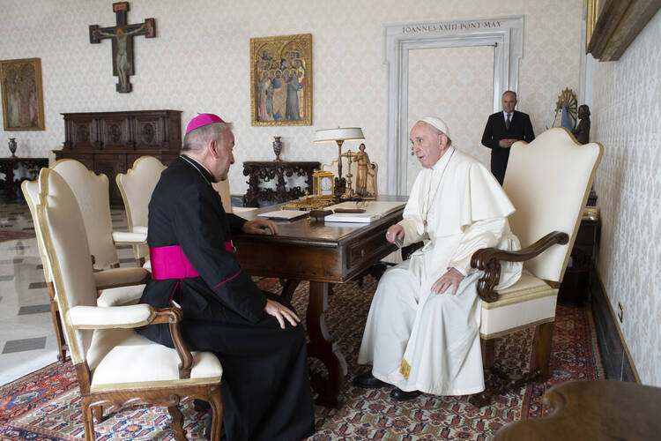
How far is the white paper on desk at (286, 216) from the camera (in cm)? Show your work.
Edge pixels: (258, 216), (308, 214)
Real size ≈ 31.9 cm
Size in the image = √((308 - 258)² + (216 - 214)²) = 50 px
Focal length ≈ 530 px
Depth = focal length · real size / size in the image = 530 · 31.9 / 50 = 338.1 cm
